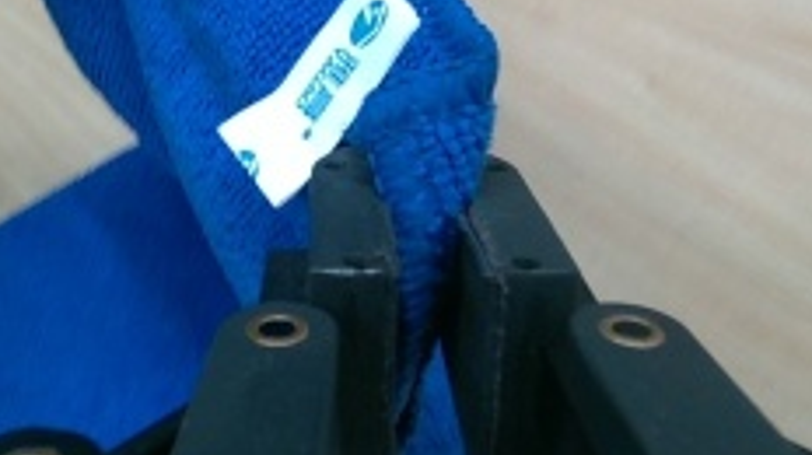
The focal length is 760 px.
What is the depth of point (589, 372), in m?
0.064
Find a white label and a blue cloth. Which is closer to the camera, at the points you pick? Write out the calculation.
White label: at (285, 134), depth: about 10.3 cm
Blue cloth: at (47, 330), depth: about 20.4 cm
Depths: 10.3 < 20.4
Closer: white label
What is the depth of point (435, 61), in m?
0.091
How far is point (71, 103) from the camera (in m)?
0.269
